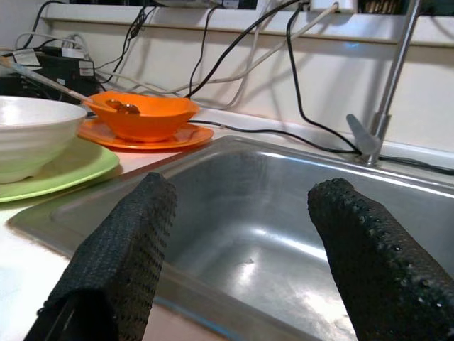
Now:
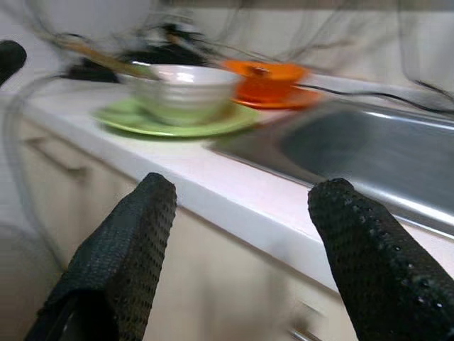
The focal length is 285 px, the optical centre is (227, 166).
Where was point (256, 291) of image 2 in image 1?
out of view
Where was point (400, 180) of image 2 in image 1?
[302, 225]
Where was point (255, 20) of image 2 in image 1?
[152, 50]
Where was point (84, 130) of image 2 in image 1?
out of view
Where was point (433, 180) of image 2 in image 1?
hidden
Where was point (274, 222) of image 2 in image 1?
out of view
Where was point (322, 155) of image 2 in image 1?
[218, 201]
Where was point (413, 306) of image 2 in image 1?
on the gripper
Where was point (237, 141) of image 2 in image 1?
[70, 202]
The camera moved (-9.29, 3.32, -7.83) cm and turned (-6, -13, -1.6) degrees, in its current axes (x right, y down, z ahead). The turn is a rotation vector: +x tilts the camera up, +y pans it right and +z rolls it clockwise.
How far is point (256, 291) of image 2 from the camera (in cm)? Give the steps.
Match in image 1: out of view, so can't triangulate
Depth ≈ 27.6 cm
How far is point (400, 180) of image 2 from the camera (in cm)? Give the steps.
Match in image 1: (302, 225)
Lens distortion: small
Corrected for the turn = (302, 225) rotated by (6, 13, 1.6) degrees = (373, 201)
Disparity in x = 373 − 400 = -27 px
Pixels from centre = 373 − 227 = 146 px
Depth = (focal length × move right − pixels from centre × move ahead) ÷ disparity = (285 × (-9.29) − 146 × (-7.83)) ÷ (-27) = (-2647.65 − (-1143.18)) ÷ (-27) = -1504.47 ÷ (-27) = 55.7 cm
